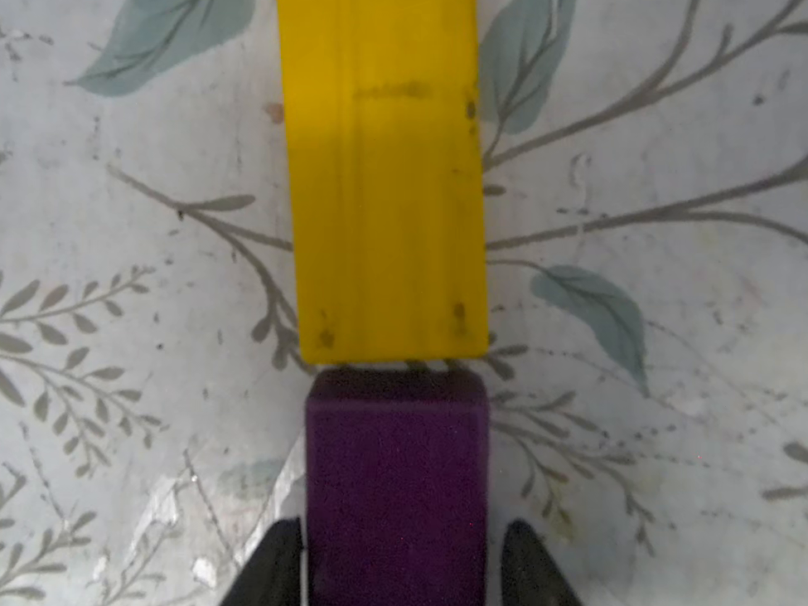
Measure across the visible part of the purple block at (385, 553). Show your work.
True size: about 2.9 cm
Endpoints: (304, 552), (487, 555)
Size in the image = sqrt((487 - 304)^2 + (555 - 552)^2) = 183 px
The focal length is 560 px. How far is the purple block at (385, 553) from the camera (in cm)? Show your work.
Depth = focal length * true size / size in the image = 560 * 2.9 / 183 = 8.9 cm
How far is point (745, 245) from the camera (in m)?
0.096
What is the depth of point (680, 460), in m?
0.100
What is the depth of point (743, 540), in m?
0.101
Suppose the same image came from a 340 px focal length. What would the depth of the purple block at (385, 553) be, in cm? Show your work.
Depth = focal length * true size / size in the image = 340 * 2.9 / 183 = 5.4 cm
